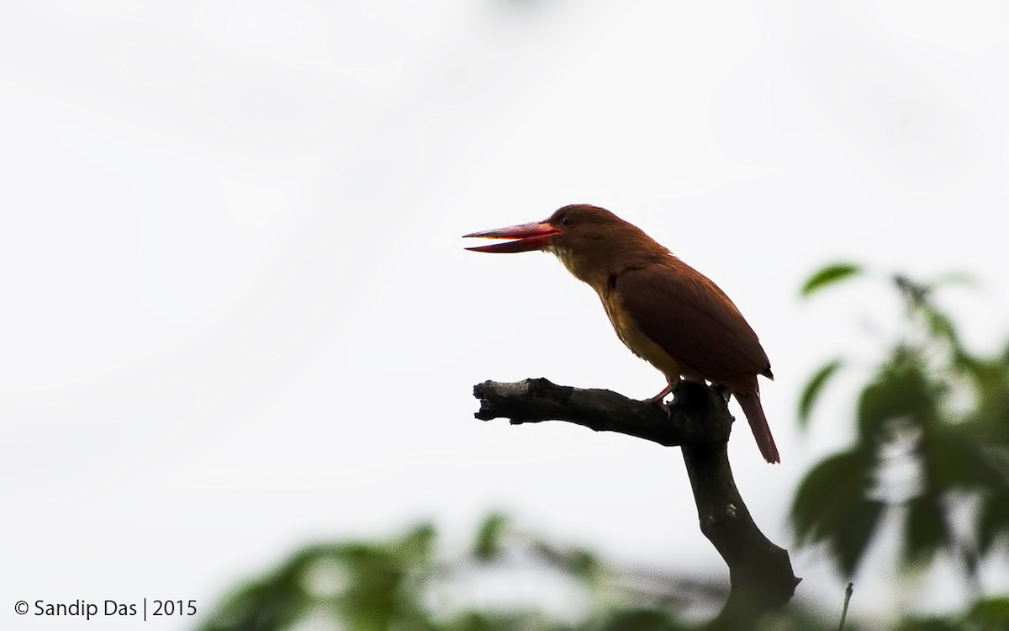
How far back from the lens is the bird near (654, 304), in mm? about 968 mm
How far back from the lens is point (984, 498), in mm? about 486 mm
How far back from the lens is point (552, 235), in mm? about 1090 mm
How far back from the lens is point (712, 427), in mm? about 806 mm
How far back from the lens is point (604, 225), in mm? about 1077 mm
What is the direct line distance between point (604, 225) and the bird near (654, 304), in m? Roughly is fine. about 0.12 m
